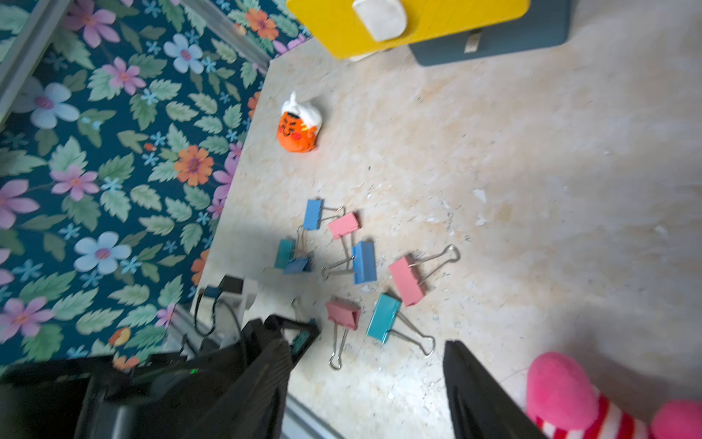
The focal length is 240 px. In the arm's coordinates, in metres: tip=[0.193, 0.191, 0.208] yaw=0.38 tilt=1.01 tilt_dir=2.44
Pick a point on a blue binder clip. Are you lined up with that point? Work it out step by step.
Blue binder clip: at (364, 253)
Spot straight below the gripper: (483, 334)
Error right in the image ≈ -0.131 m
Error up in the image ≈ 0.089 m
Image right, in the arm's axes = (cos(yaw), sin(yaw)) = (cos(0.38), sin(0.38)) = (0.929, 0.371)
Image up, in the arm's axes = (-sin(yaw), cos(yaw)) = (-0.371, 0.929)
Move = error right * image right + error up * image up = -0.131 * (0.929, 0.371) + 0.089 * (-0.371, 0.929) = (-0.155, 0.034) m
Target = tip + move = (0.193, 0.191) + (-0.155, 0.034) = (0.038, 0.225) m
Length of the move = sqrt((-0.155)^2 + 0.034^2) = 0.159 m
Lined up (within 0.02 m)? 0.159 >= 0.02, so no
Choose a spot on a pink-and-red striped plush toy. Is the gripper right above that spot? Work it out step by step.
Pink-and-red striped plush toy: at (569, 409)
Spot straight below the gripper: (483, 334)
Error right in the image ≈ 0.058 m
Error up in the image ≈ -0.036 m
Image right, in the arm's axes = (cos(yaw), sin(yaw)) = (cos(0.38), sin(0.38)) = (0.929, 0.371)
Image up, in the arm's axes = (-sin(yaw), cos(yaw)) = (-0.371, 0.929)
Move = error right * image right + error up * image up = 0.058 * (0.929, 0.371) + (-0.036) * (-0.371, 0.929) = (0.067, -0.012) m
Target = tip + move = (0.193, 0.191) + (0.067, -0.012) = (0.260, 0.179) m
Length of the move = sqrt(0.067^2 + (-0.012)^2) = 0.068 m
Lined up (within 0.02 m)? 0.068 >= 0.02, so no
